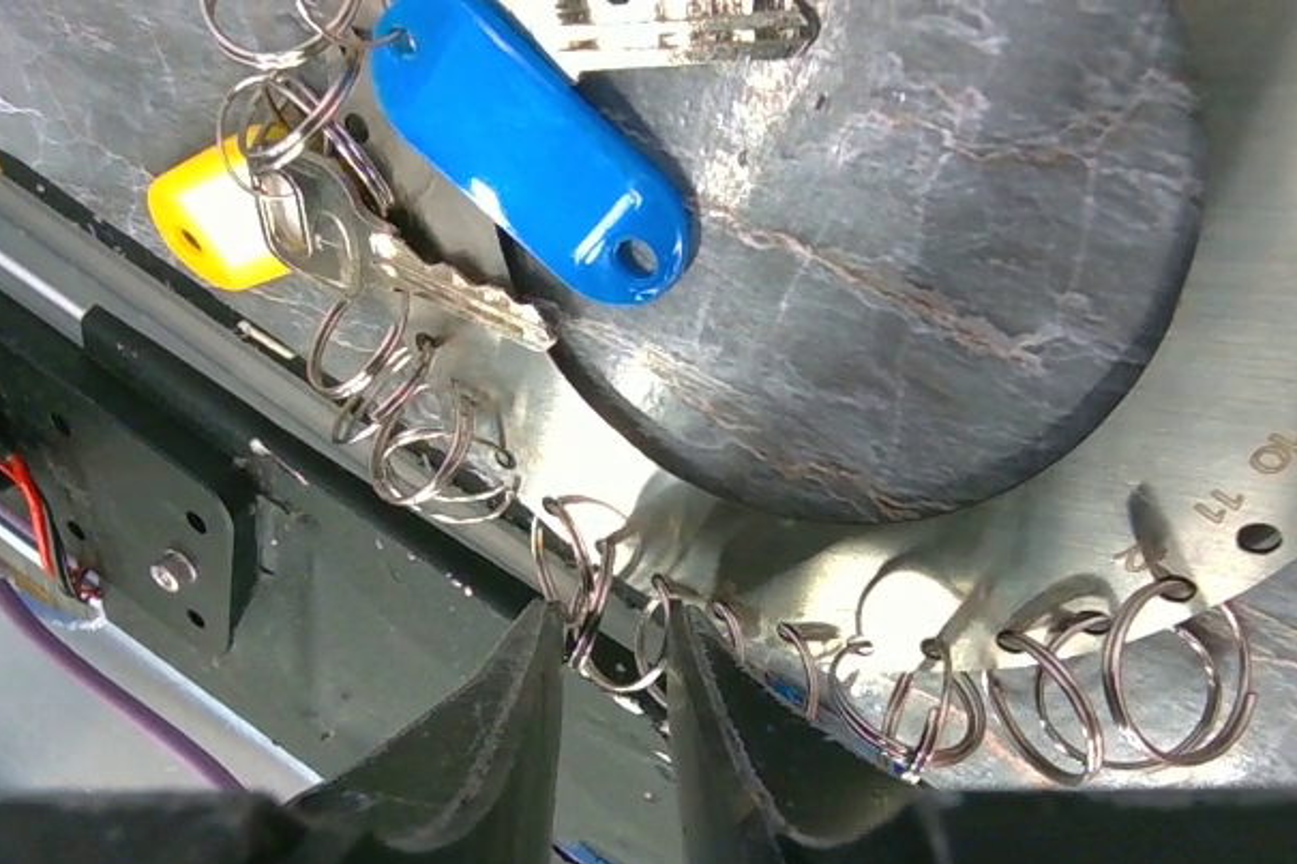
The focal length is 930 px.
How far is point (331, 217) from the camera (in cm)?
13.9
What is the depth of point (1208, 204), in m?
0.092
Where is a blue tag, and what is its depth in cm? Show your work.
Position in the image: (481, 101)
Edges: (474, 202), (580, 96)
Span in the image = sqrt((580 - 474)**2 + (202 - 96)**2) = 150 px
True span ~ 1.8 cm
Depth = focal length * true span / span in the image = 930 * 1.8 / 150 = 11.2 cm
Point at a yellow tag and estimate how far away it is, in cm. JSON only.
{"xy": [204, 209], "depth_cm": 14.8}
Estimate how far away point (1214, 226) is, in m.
0.093
